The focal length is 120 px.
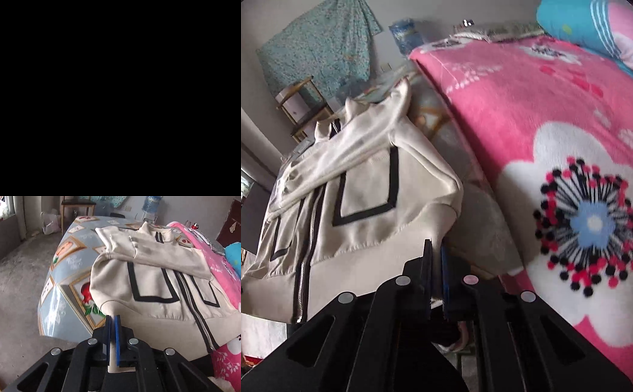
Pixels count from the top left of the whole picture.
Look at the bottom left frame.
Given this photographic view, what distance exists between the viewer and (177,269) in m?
0.343

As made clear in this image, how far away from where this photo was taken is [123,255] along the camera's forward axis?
0.966 feet

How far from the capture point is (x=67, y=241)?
341 mm

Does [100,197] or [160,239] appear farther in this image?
[100,197]

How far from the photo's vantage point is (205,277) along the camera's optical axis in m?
0.368

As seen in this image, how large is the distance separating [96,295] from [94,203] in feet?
4.415

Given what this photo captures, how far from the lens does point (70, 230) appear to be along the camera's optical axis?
399 mm

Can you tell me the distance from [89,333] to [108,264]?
16.3 cm

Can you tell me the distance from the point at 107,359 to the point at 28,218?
1860mm

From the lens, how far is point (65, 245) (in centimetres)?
32.4

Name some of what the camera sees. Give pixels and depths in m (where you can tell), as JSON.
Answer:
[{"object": "cream zip-up jacket", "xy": [160, 282], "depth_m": 0.281}, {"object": "blue patterned bed cover", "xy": [66, 259], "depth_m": 0.273}, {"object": "concrete floor", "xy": [6, 282]}]

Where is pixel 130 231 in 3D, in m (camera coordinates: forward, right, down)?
(0.440, 0.046, -0.260)

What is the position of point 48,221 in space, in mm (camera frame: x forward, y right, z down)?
(1061, -897, -912)

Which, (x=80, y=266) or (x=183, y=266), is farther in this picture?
(x=183, y=266)

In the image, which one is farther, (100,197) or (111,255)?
(100,197)

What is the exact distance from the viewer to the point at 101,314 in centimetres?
20.3

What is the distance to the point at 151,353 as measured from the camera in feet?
0.223

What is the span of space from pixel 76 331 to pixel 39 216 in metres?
1.671
